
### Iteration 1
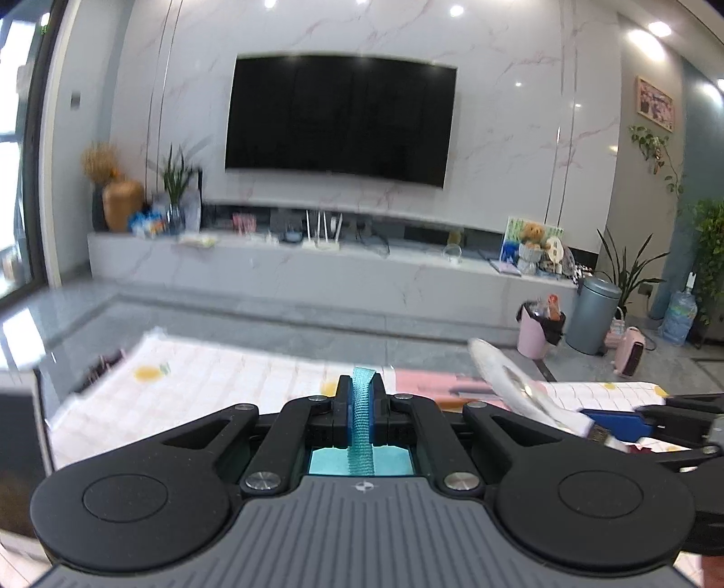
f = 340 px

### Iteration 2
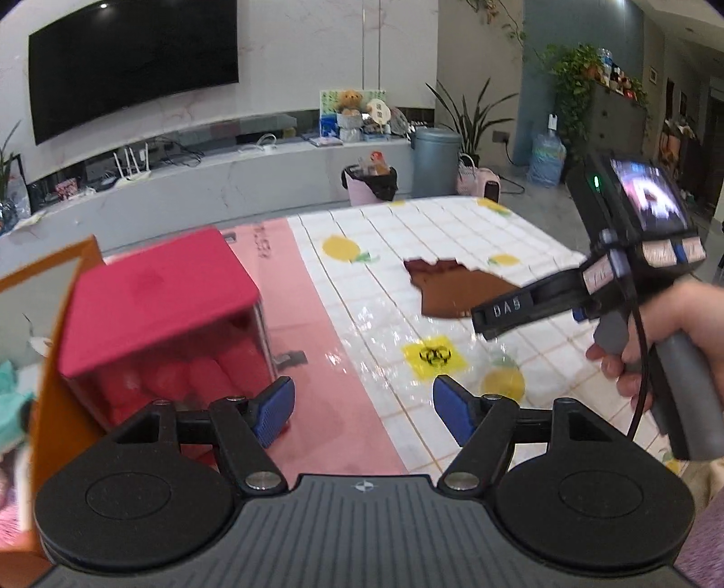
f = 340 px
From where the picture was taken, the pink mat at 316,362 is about 1 foot away.
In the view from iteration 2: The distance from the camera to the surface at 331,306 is 1 foot.
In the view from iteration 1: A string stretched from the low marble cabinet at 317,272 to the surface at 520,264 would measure 4 feet.
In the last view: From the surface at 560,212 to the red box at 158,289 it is 7 feet.
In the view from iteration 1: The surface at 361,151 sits 5 feet from the camera.
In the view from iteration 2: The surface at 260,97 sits 5 feet from the camera.
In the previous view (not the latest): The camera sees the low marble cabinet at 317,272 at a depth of 6 feet.
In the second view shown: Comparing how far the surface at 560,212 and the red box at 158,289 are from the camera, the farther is the surface at 560,212.
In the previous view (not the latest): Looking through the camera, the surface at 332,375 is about 2 feet away.
